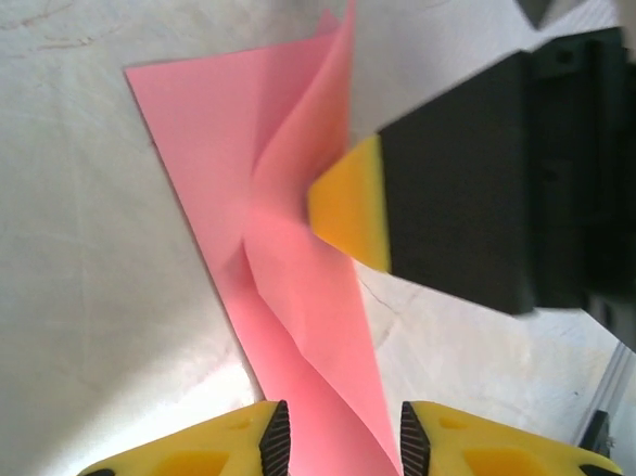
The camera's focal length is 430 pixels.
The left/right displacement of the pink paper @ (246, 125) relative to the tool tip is 3 cm to the left.
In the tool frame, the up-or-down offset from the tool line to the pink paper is 5 cm up.
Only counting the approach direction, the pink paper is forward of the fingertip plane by 6 cm.
